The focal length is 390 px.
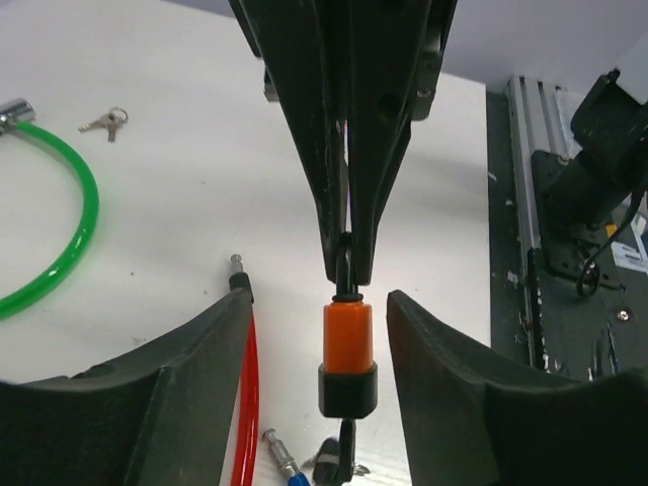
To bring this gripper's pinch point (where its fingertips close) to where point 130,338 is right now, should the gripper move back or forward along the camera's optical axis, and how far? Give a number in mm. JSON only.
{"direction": "forward", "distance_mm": 136}

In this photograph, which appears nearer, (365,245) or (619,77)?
(365,245)

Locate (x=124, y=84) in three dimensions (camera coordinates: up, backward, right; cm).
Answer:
(20.1, -47.6, -24.8)

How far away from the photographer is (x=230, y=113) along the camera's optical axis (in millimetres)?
468

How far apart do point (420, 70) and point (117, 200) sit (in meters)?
0.315

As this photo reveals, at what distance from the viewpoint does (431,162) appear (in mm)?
467

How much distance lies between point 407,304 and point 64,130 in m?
0.441

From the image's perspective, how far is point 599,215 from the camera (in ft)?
1.309

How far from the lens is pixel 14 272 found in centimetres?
30.4

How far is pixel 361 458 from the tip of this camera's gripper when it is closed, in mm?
165

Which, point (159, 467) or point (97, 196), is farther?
point (97, 196)

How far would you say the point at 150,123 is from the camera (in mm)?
438

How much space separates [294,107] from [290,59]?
0.054 ft

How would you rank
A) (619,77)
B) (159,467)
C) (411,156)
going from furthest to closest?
(411,156), (619,77), (159,467)

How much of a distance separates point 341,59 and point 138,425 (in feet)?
0.361

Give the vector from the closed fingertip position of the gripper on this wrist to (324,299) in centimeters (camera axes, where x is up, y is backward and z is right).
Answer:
(-2.4, -18.1, 0.2)

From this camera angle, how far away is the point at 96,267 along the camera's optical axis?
1.041 ft

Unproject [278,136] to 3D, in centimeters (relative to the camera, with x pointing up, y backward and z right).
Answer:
(13.0, -45.5, -5.5)

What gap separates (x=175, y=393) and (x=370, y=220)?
98mm

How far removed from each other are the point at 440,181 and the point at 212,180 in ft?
0.821

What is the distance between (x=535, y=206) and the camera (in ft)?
1.446

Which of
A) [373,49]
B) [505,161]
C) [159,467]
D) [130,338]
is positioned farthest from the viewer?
[505,161]

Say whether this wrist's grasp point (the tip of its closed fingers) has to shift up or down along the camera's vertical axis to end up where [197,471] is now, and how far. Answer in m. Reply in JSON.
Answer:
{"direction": "down", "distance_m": 0.033}

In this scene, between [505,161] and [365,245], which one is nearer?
[365,245]

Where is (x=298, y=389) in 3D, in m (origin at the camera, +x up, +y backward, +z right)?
(-0.100, -0.281, -0.020)

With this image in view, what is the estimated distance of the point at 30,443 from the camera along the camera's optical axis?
4.4 cm

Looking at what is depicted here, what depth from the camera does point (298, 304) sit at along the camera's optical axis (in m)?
0.323
